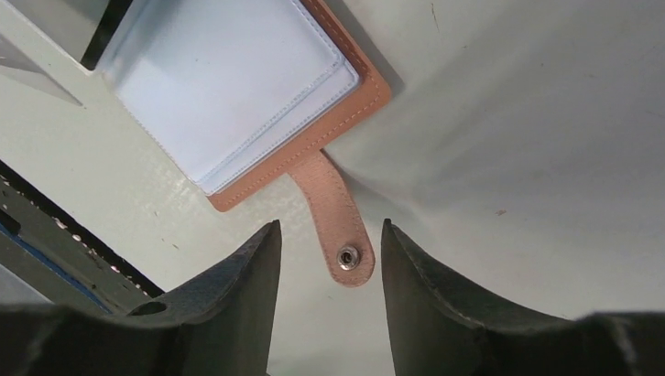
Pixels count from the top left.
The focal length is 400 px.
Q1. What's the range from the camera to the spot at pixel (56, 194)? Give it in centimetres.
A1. Approximately 25.1 centimetres.

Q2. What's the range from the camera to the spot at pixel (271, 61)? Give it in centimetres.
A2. Approximately 13.4 centimetres.

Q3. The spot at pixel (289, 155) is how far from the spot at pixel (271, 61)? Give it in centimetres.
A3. Approximately 3.8 centimetres.

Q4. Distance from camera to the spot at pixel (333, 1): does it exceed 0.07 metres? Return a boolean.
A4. True

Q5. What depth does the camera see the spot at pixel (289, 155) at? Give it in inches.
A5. Approximately 6.2 inches.

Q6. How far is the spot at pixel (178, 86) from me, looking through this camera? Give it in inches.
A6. Approximately 6.0 inches.

